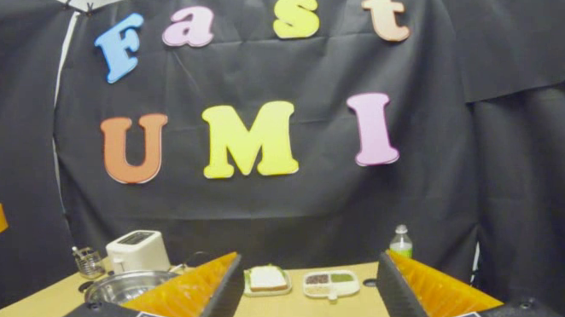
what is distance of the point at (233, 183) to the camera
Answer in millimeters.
1028
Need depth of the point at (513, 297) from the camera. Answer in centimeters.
59.5
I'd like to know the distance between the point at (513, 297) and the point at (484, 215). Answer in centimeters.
41.3
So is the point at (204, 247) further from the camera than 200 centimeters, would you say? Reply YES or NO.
NO.
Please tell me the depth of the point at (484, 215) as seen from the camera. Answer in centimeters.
84.5
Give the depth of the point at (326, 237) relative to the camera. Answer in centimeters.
99.2
